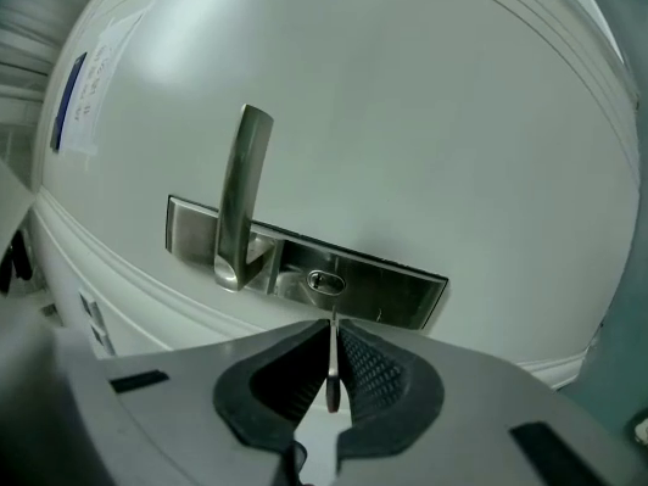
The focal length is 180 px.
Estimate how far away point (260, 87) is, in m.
0.15
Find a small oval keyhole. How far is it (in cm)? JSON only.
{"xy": [328, 284], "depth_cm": 17.8}
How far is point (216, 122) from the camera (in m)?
0.16
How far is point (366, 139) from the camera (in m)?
0.16
